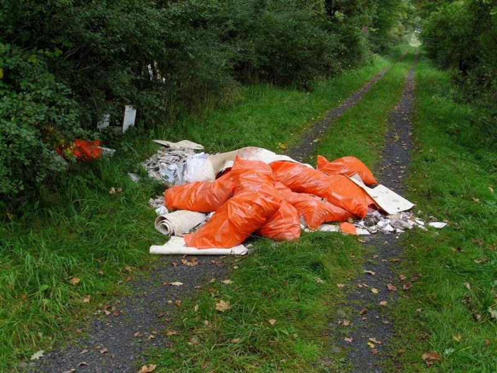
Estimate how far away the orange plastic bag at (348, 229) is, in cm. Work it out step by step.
Edge pixels: (339, 226), (356, 229)
True size ≈ 20.9 cm
Size in pixels = √((356 - 339)² + (229 - 226)²) = 17 px
Focal length ≈ 430 px
Depth = focal length × true size / size in pixels = 430 × 20.9 / 17 = 528.6 cm
